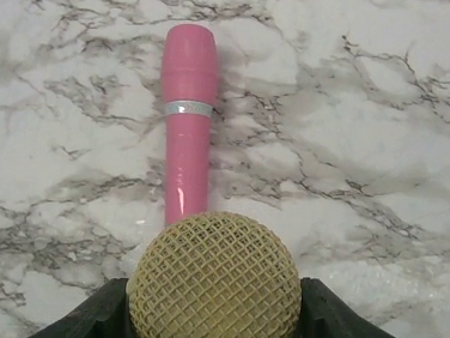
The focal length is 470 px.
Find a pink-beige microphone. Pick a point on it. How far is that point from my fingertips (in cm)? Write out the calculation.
Where the fingertips would meet: pixel (217, 289), depth ≈ 14.9 cm
Pink-beige microphone: pixel (189, 67), depth ≈ 35.1 cm
Forward = object depth - fingertip depth = 35.1 - 14.9 = 20.2 cm
Right of the fingertips ≈ -2.9 cm
Down from the fingertips ≈ -13.8 cm
Distance = sqrt(forward^2 + right^2 + down^2) = sqrt(20.2^2 + (-2.9)^2 + (-13.8)^2) = 24.6 cm
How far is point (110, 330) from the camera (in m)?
0.112
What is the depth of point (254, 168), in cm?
38.4
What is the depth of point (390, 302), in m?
0.366
